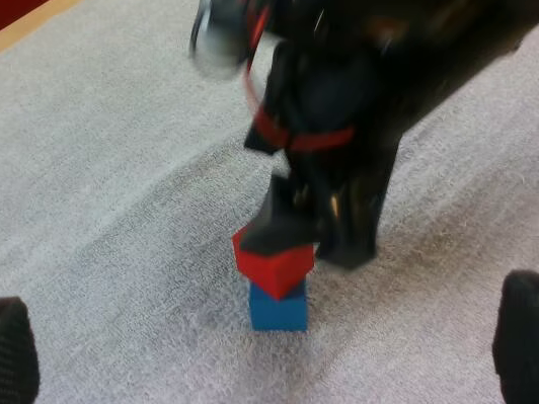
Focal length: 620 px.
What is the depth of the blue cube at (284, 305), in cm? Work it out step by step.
True span ≈ 3.9 cm
Opposite edges: (249, 305), (306, 305)
Span in the image = 306 - 249 = 57 px
Depth = focal length × true span / span in the image = 620 × 3.9 / 57 = 42.4 cm
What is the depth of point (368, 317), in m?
0.446
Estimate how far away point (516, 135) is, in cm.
54.0
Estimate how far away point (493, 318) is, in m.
0.434
